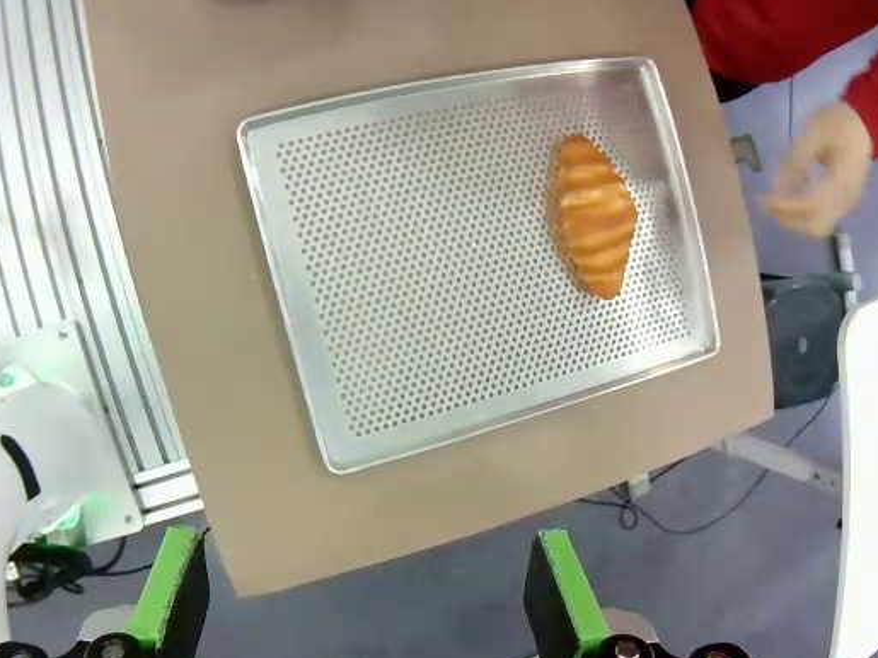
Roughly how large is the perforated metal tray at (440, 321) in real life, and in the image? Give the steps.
True span: about 31.0 cm
Edge pixels: (442, 79), (526, 416)
Span in pixels = sqrt((526 - 442)^2 + (416 - 79)^2) = 347 px
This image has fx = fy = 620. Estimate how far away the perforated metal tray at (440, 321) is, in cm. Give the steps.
Distance from the camera = focal length * true span / span in pixels = 620 * 31.0 / 347 = 55.4 cm
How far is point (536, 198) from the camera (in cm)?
52.4
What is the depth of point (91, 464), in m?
0.601
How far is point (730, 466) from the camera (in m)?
1.599
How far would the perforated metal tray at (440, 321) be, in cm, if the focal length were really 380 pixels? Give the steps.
Distance from the camera = focal length * true span / span in pixels = 380 * 31.0 / 347 = 33.9 cm
